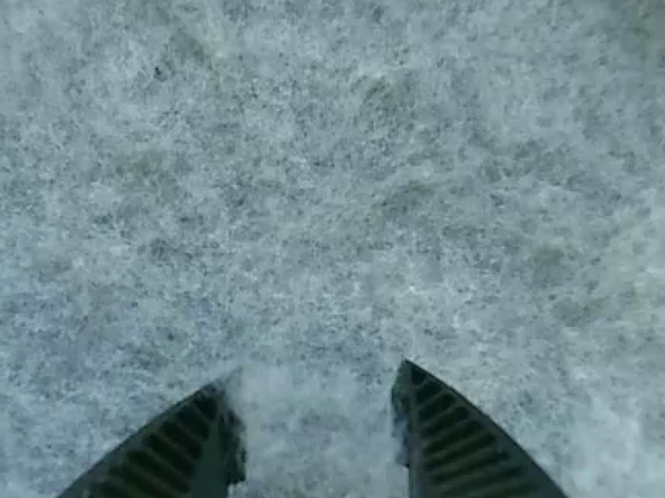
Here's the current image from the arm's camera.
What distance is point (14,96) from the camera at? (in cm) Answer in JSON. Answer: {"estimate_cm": 13.4}
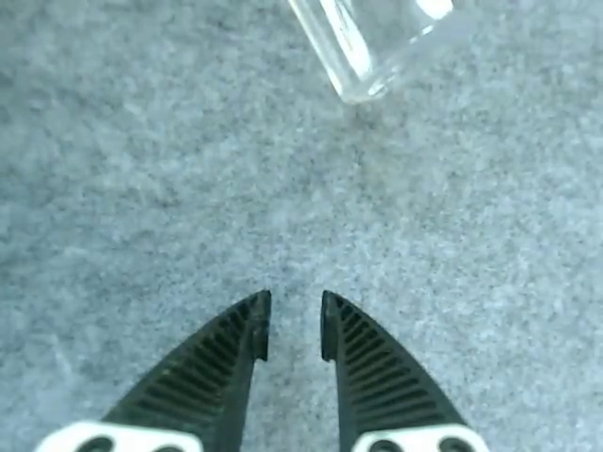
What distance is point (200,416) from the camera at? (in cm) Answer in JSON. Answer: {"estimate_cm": 8.0}
